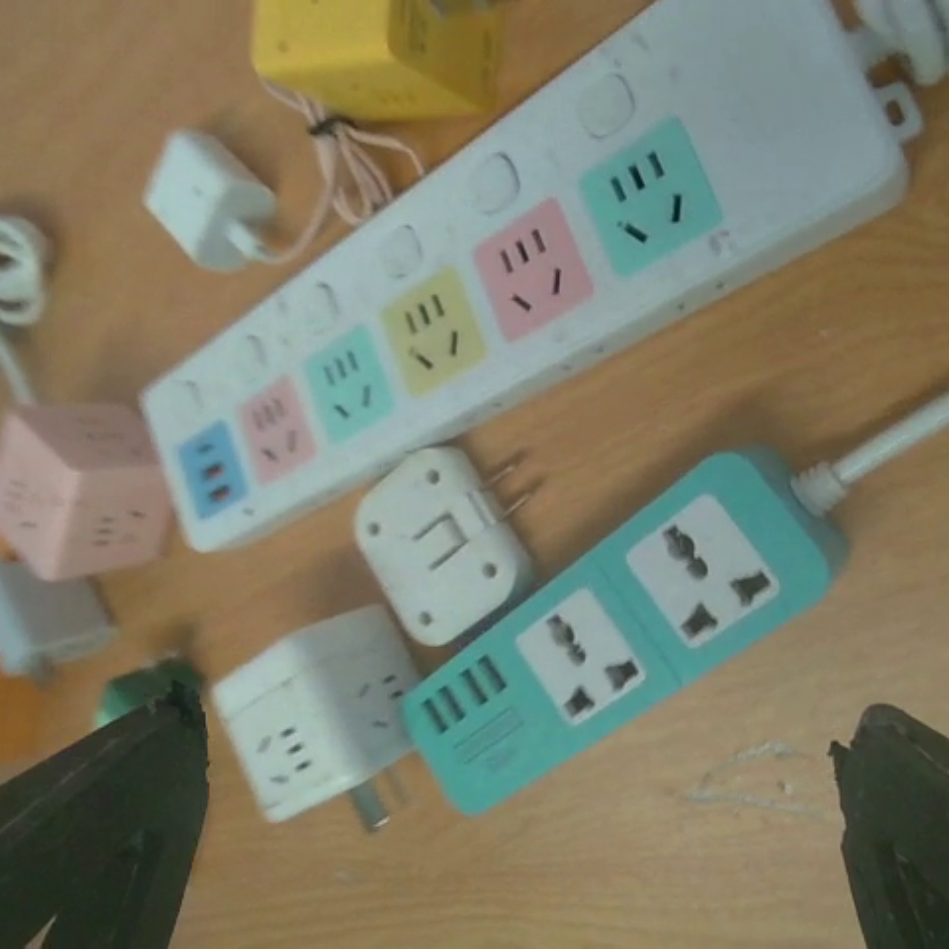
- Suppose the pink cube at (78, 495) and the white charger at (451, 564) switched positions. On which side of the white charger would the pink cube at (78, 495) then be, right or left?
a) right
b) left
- a)
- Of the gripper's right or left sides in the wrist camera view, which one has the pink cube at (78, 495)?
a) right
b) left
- b)
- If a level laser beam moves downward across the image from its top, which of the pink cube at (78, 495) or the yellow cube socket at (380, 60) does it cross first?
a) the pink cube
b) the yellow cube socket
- b)
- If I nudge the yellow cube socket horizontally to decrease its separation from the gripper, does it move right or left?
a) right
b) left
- a)
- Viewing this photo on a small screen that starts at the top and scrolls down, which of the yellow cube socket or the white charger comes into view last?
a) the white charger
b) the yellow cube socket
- a)
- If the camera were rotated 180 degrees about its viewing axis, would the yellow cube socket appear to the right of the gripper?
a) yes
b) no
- a)
